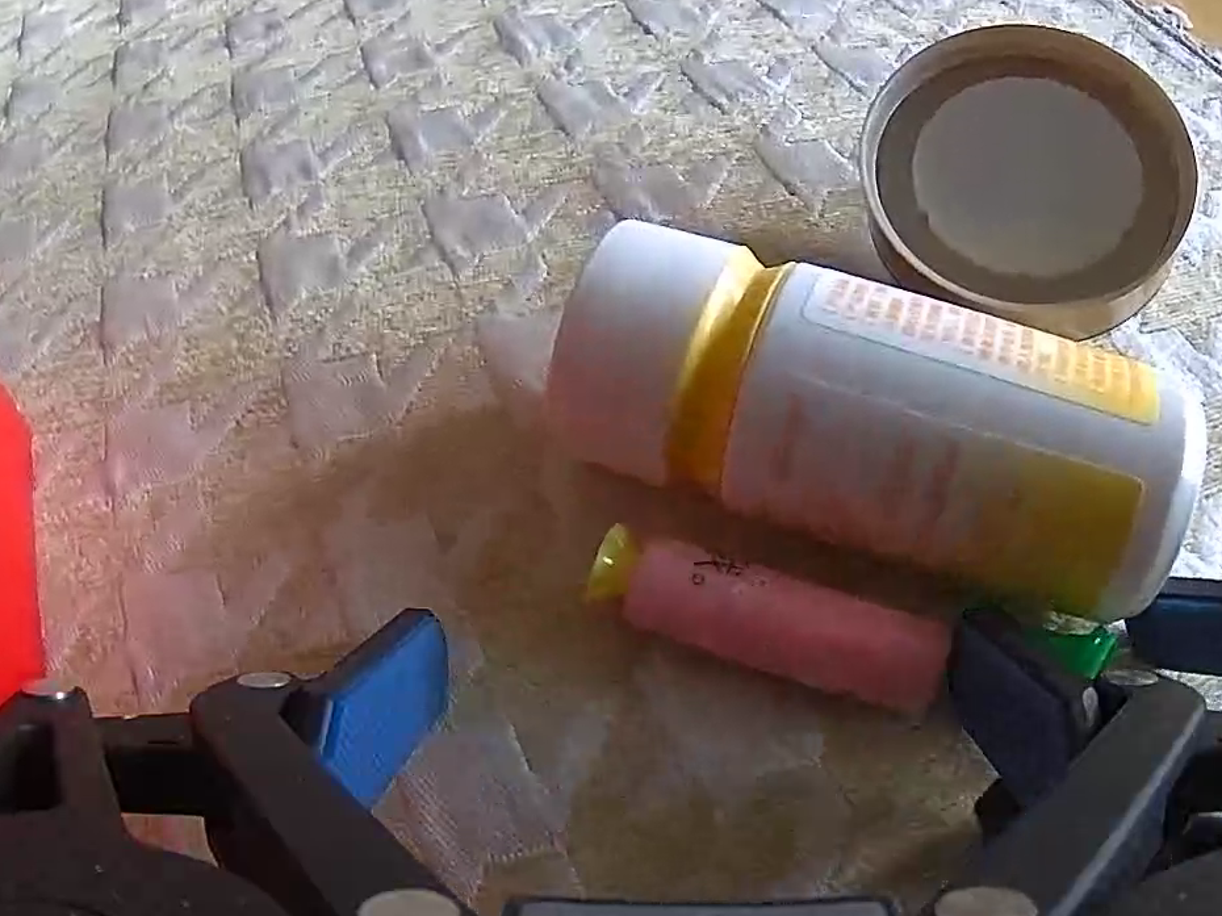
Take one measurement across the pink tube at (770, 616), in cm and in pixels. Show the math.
Physical size: about 1.7 cm
Edges: (753, 671), (783, 575)
Size in the image = sqrt((783 - 753)^2 + (671 - 575)^2) = 101 px
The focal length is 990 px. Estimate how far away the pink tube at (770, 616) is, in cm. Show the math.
Distance = focal length * physical size / size in the image = 990 * 1.7 / 101 = 16.7 cm
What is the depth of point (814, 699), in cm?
15.7
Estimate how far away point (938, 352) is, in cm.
14.9
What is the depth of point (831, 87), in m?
0.28
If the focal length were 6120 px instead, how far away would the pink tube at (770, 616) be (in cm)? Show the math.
Distance = focal length * physical size / size in the image = 6120 * 1.7 / 101 = 103.0 cm
